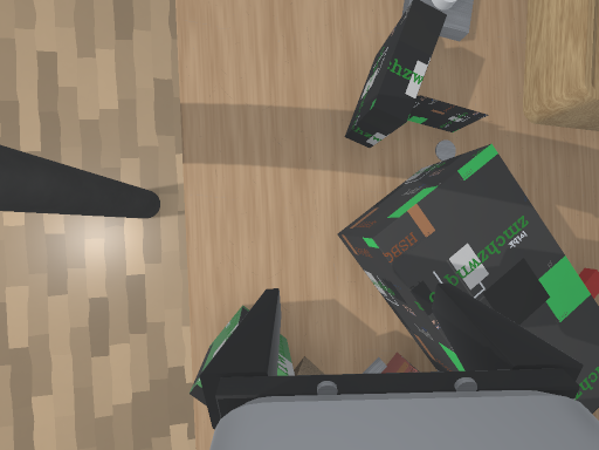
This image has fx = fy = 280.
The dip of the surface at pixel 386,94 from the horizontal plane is 1 degree.
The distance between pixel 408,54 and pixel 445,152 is 124 millimeters.
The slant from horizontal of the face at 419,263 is 0 degrees.
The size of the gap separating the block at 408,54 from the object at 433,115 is 9 millimeters.
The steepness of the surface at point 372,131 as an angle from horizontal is 90 degrees.
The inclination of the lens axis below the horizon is 82 degrees.
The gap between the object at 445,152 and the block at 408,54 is 68 millimeters.
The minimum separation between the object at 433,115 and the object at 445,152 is 10 millimeters.
